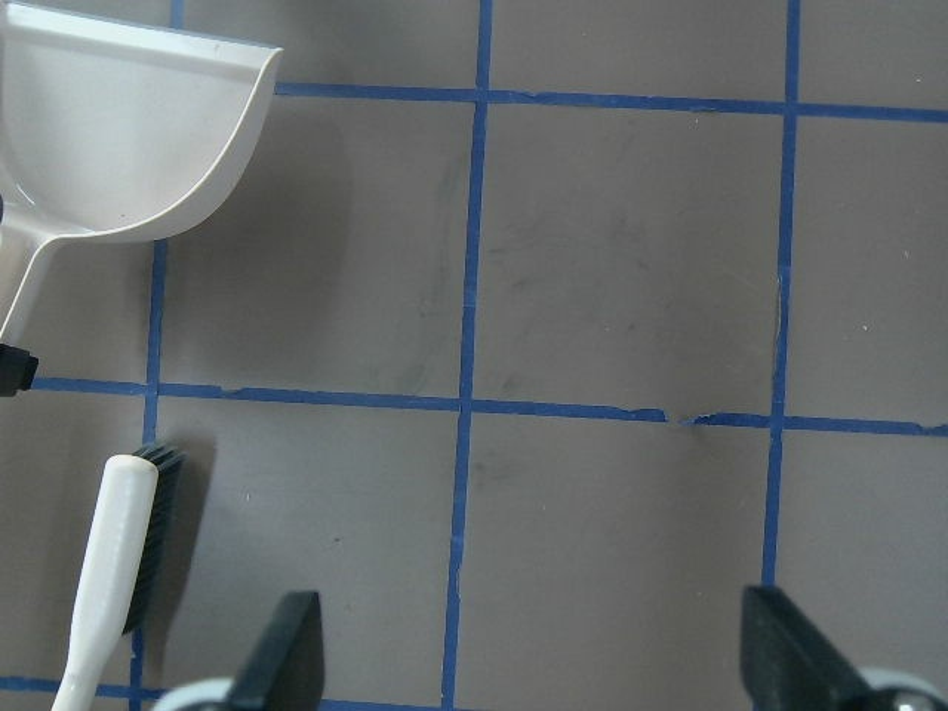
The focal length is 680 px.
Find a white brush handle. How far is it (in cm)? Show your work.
Location: (129, 477)
Opposite edges: (80, 580), (132, 592)
Size in pixels = √((132 − 80)² + (592 − 580)²) = 53 px
Physical size ≈ 3.7 cm
Distance = focal length × physical size / size in pixels = 680 × 3.7 / 53 = 47.5 cm
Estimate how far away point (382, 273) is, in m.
0.526
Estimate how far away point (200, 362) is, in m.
0.530
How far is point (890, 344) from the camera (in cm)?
51.6
